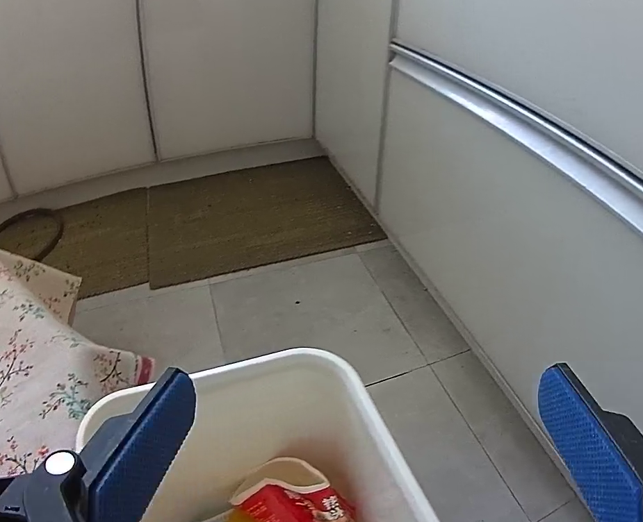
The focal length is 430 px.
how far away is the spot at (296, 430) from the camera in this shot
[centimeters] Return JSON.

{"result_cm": 36.6}

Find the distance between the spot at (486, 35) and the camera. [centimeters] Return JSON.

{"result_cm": 38.8}

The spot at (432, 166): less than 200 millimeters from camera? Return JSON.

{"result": false}

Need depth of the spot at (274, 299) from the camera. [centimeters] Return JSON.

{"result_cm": 74.3}

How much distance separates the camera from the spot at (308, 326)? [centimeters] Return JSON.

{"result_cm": 69.5}

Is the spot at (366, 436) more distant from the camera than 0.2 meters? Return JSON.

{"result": true}

